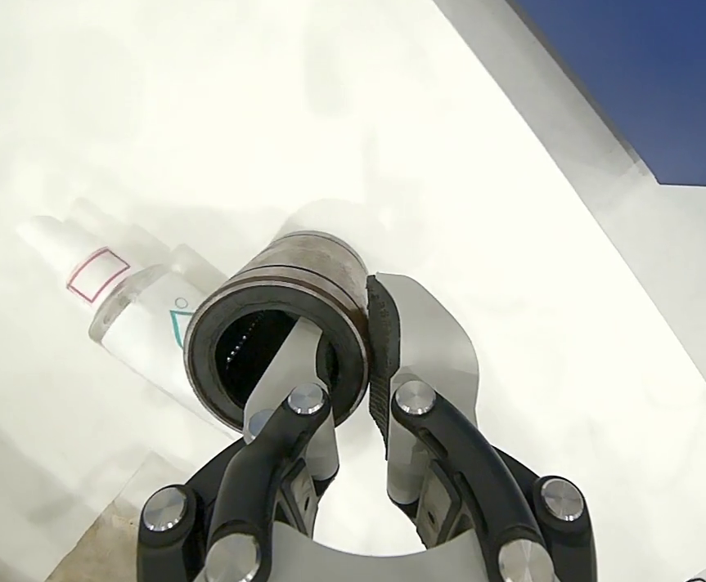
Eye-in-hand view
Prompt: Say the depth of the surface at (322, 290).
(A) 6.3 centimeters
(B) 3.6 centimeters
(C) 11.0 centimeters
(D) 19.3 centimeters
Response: C

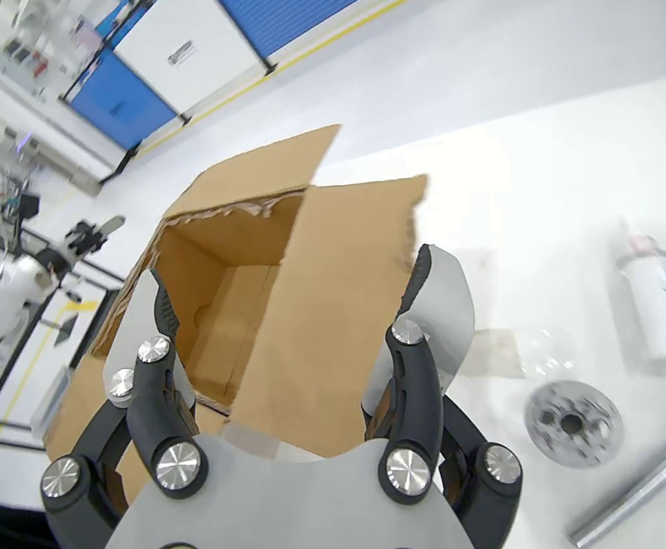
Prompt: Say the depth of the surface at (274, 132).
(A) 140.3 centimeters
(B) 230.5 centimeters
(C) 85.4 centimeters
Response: B

